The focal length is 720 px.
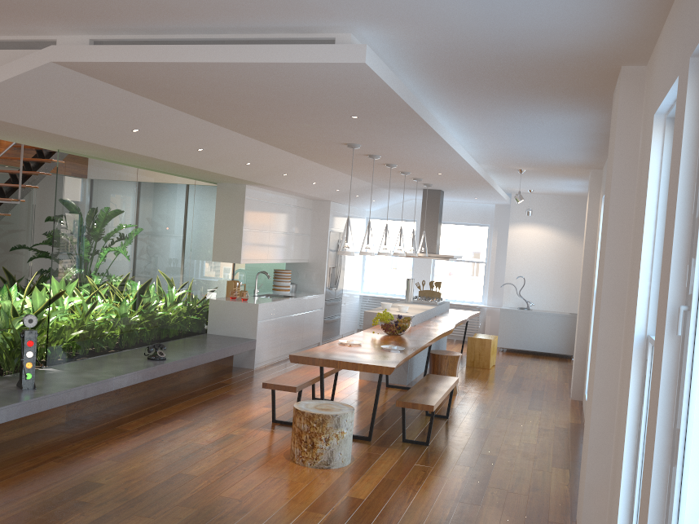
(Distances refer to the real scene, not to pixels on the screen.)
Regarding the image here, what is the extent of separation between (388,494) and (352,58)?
2.86m

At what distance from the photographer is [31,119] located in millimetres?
4774

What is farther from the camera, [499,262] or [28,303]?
[499,262]

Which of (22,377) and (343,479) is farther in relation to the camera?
(22,377)

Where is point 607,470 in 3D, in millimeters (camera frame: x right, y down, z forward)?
(1399, 1132, 3893)

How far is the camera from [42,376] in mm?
5960

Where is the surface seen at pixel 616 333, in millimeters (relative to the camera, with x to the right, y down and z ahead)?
(1439, 387, 3875)

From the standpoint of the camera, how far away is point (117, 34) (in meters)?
4.02

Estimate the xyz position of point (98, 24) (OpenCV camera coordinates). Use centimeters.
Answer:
(-133, -126, 386)

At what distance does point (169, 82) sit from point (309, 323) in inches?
266

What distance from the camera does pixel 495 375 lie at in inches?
384

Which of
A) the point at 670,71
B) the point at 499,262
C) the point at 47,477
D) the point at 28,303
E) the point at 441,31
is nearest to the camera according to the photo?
the point at 670,71

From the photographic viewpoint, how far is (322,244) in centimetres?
1130

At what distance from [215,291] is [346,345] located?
3.12 metres

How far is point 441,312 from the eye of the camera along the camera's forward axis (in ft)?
34.9

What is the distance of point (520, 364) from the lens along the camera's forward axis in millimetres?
10858

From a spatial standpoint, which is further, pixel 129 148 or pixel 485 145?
pixel 485 145

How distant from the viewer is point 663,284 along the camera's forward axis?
8.09 ft

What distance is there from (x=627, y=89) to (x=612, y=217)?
0.69m

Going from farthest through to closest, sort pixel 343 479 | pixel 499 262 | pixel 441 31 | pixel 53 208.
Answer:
pixel 499 262 > pixel 53 208 > pixel 343 479 > pixel 441 31

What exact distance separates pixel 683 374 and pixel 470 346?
26.5ft

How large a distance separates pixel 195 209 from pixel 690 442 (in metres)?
7.13

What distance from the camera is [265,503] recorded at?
4.49m
